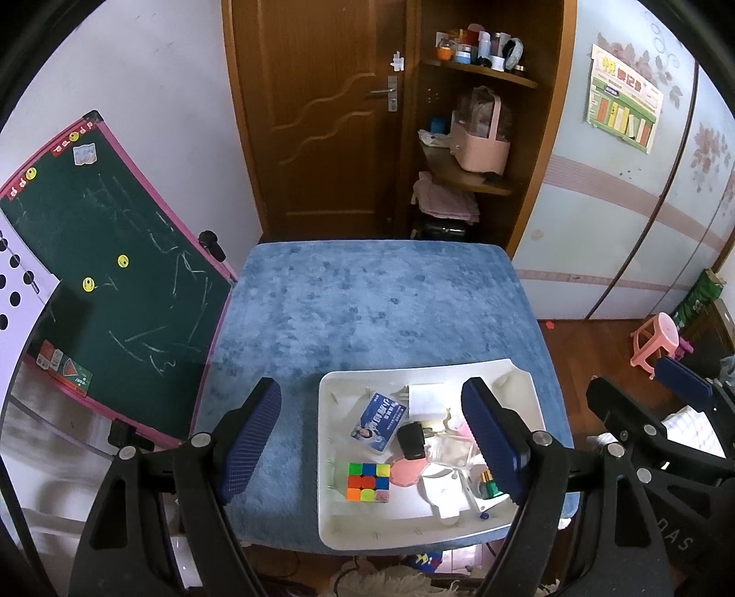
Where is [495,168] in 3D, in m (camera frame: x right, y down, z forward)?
(0.451, -0.491, 0.842)

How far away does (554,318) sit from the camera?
1.285 metres

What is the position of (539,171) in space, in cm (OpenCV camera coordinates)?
(52.0, -41.4, 67.2)

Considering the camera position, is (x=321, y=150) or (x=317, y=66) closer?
(x=317, y=66)

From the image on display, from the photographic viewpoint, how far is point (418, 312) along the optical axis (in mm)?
532

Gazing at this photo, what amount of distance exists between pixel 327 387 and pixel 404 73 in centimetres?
127.3

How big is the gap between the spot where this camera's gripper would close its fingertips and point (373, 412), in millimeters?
273

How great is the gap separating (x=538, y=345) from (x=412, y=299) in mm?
271

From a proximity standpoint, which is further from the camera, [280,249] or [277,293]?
[280,249]

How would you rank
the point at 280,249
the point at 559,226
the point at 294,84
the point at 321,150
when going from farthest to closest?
the point at 321,150
the point at 294,84
the point at 559,226
the point at 280,249

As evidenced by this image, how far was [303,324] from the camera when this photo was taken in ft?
1.690

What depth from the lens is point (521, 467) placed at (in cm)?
6.4

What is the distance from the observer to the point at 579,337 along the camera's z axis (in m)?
1.231

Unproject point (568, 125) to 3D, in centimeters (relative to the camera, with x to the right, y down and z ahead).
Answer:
(59.0, -53.9, 54.5)

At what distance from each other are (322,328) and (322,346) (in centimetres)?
3.9

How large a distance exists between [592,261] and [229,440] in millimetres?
1386

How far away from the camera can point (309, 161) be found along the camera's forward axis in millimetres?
1301

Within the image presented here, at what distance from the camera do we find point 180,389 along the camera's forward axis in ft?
1.658

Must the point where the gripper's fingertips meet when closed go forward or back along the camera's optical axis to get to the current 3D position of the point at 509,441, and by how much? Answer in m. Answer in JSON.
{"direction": "back", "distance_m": 0.058}

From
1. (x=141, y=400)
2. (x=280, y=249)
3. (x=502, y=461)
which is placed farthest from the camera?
(x=280, y=249)

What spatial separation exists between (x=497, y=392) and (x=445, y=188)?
101.6 cm

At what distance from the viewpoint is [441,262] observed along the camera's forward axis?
2.033 feet

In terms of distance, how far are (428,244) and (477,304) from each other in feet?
0.663

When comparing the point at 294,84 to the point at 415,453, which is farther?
the point at 294,84

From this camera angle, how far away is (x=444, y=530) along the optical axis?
28.2cm

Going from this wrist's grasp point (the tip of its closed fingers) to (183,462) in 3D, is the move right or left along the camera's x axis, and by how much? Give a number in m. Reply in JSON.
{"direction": "left", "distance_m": 0.055}

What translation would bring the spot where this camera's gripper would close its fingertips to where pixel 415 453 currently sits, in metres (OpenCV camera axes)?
(0.062, 0.158, 0.205)
